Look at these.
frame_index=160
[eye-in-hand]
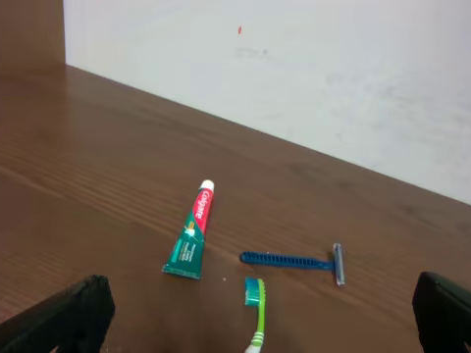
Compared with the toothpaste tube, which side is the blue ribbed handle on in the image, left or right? right
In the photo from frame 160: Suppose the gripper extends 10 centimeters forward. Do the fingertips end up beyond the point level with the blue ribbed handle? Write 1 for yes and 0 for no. 0
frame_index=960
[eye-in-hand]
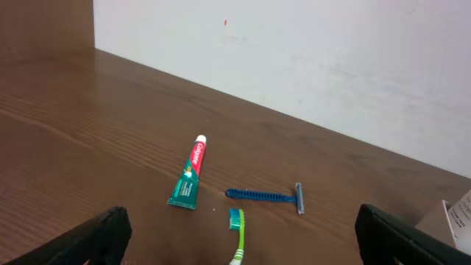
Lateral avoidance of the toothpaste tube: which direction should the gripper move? right
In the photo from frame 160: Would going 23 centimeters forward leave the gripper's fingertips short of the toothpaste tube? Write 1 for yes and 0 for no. 0
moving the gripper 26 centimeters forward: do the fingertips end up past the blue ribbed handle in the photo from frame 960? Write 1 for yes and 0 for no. 1
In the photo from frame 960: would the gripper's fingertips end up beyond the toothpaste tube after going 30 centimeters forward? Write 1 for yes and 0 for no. 1
